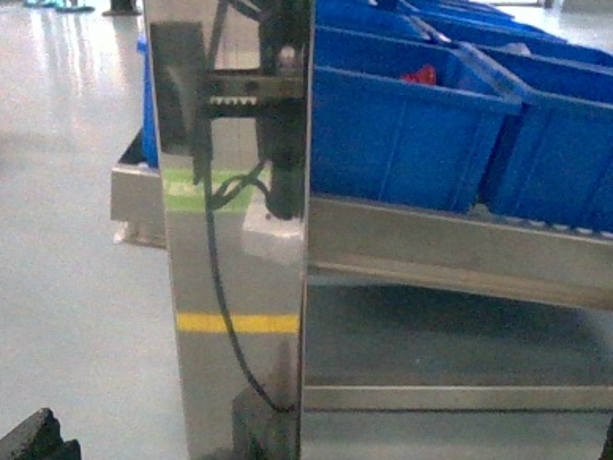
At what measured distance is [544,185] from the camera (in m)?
0.883

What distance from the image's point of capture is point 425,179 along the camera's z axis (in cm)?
86.6

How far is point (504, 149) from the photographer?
87.2 centimetres

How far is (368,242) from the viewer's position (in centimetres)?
85.4

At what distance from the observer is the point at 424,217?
837mm

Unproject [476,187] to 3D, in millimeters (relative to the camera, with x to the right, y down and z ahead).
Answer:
(227, -56, 875)

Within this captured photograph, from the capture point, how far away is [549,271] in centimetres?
88.8

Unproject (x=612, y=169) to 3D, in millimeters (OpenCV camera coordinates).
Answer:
(407, -78, 875)

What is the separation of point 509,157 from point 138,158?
0.491 m

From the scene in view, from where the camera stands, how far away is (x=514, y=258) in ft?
2.872

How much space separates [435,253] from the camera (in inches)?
34.10

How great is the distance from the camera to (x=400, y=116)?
2.701 feet

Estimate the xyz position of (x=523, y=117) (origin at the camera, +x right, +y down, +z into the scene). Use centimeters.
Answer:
(27.4, -14.1, 83.5)
